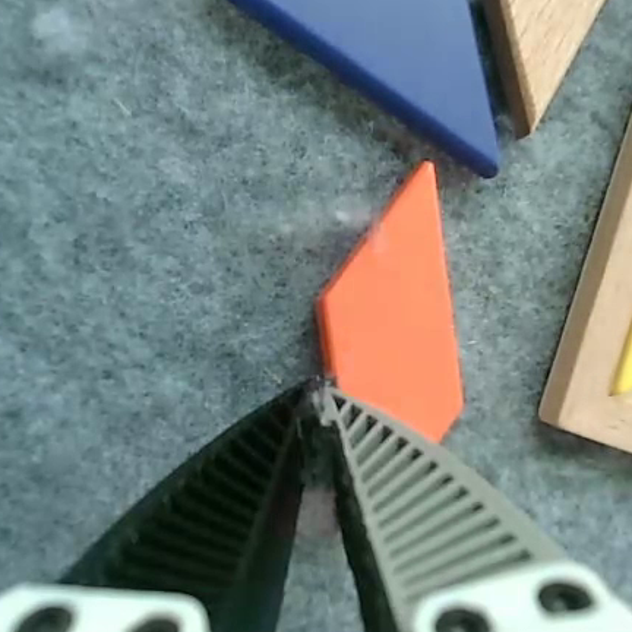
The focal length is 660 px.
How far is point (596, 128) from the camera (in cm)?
14.1
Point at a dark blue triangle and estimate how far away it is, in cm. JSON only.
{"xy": [376, 27], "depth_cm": 11.9}
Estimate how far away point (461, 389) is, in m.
0.135
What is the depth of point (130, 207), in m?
0.118
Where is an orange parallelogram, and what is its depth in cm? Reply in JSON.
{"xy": [391, 310], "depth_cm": 12.1}
